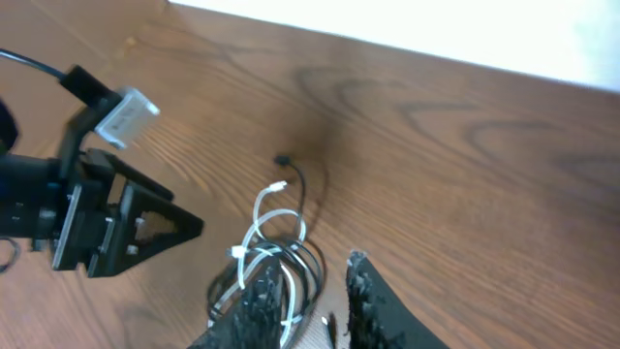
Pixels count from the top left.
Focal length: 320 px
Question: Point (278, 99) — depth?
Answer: 538 mm

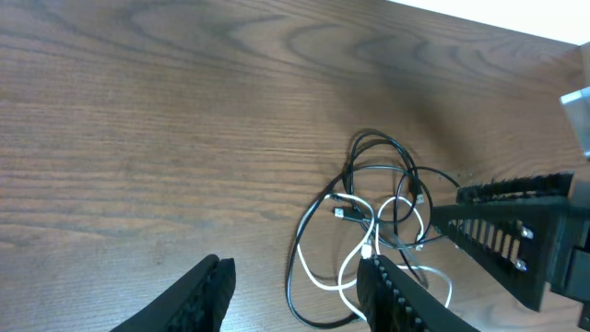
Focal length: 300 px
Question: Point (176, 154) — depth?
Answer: 345 mm

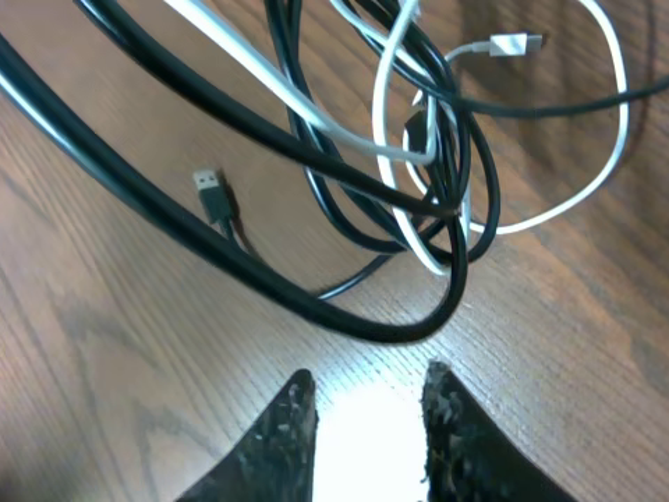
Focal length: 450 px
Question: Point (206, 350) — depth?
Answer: 277 mm

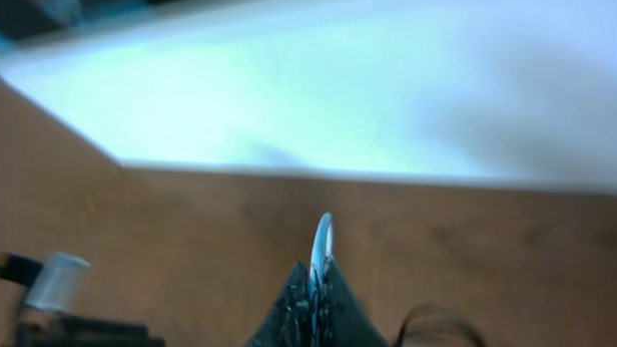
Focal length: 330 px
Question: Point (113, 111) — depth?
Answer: 722 mm

